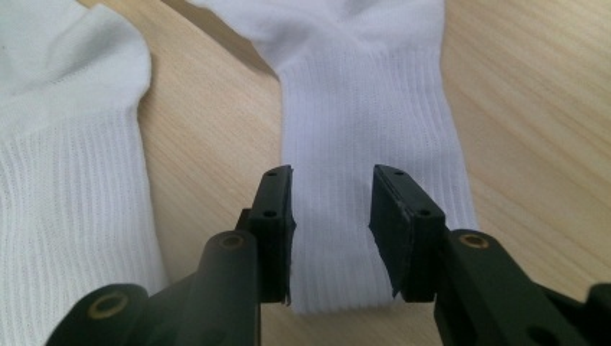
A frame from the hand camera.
Question: How far does the camera sit from the surface at (425, 94)?
(A) 79 mm (B) 125 mm
Answer: (B)

Question: distance the surface at (562, 206) and the surface at (371, 241)
(A) 84 mm (B) 162 mm
Answer: (A)

Question: Can you tell how far the surface at (598, 203) is from the camera?
(A) 122 mm (B) 585 mm (C) 1281 mm (D) 267 mm
Answer: (A)

Question: distance the surface at (425, 94) and the surface at (316, 147)
(A) 52 mm (B) 15 mm (C) 95 mm (D) 28 mm
Answer: (A)

Question: Depth order question: does the surface at (316, 147) come after the surface at (451, 274) going away from the camera?
(A) No (B) Yes
Answer: (B)

Question: How much distance separates the camera from the surface at (264, 32)?
(A) 76 mm (B) 134 mm (C) 43 mm (D) 236 mm
Answer: (B)

